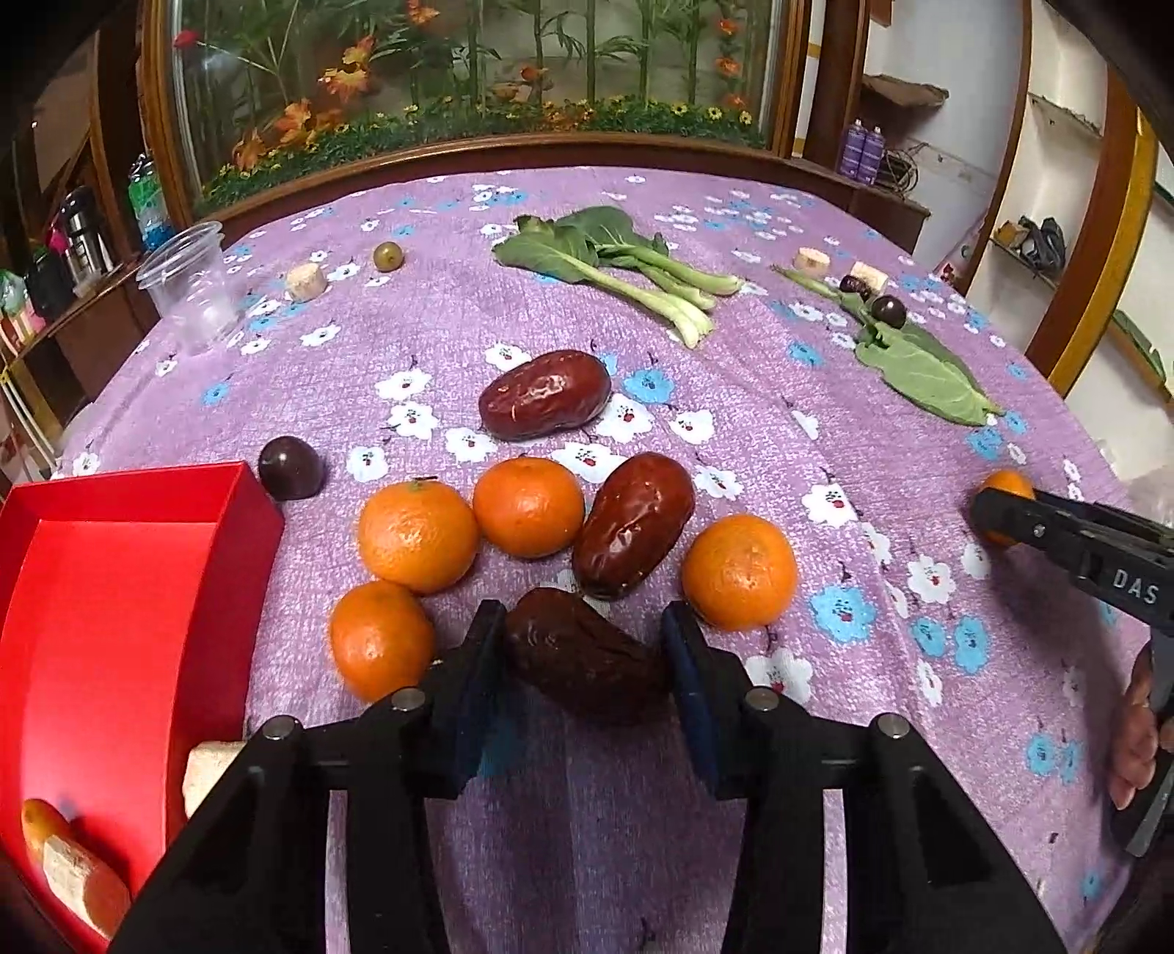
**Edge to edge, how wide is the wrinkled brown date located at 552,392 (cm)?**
2.9 cm

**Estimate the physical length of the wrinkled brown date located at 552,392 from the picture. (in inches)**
2.0 in

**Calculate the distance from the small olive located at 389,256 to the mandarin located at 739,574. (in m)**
0.312 m

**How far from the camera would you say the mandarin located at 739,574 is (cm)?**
11.3 cm

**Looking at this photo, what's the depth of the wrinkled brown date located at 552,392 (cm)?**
16.0 cm

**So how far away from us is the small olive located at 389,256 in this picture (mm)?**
273 mm

